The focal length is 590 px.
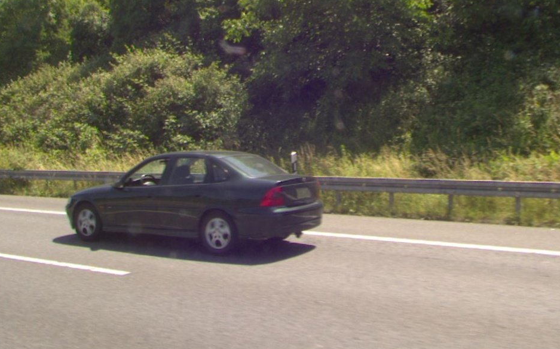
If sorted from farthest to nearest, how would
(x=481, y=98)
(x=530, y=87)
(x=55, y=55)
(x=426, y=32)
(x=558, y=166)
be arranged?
(x=55, y=55) → (x=426, y=32) → (x=481, y=98) → (x=530, y=87) → (x=558, y=166)

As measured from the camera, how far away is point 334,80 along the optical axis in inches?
759

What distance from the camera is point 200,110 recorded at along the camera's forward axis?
21.3 m

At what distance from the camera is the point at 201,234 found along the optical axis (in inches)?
326

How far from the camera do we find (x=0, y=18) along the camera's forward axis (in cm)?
3675

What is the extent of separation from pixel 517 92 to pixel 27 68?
95.4 feet

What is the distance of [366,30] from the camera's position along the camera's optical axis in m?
17.7

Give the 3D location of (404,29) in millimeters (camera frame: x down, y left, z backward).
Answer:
(-4449, -3960, -18416)

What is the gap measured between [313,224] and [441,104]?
1066cm

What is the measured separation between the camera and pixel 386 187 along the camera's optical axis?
42.8 ft

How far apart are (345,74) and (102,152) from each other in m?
9.01

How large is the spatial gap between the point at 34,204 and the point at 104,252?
804 cm

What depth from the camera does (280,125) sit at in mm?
20587

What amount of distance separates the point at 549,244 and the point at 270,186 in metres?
4.48

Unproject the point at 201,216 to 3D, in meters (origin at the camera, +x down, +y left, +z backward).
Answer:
(0.55, 1.08, -8.25)

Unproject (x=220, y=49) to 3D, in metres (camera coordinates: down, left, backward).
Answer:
(-5.16, 2.55, -25.04)

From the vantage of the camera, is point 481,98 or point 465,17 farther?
point 465,17

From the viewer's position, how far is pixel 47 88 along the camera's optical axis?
29.8m

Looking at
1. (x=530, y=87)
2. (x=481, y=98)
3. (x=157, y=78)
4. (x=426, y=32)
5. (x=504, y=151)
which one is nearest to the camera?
(x=504, y=151)

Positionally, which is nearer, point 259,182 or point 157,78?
point 259,182

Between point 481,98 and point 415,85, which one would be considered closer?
point 481,98

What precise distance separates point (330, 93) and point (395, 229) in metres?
8.85

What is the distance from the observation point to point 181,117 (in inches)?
834
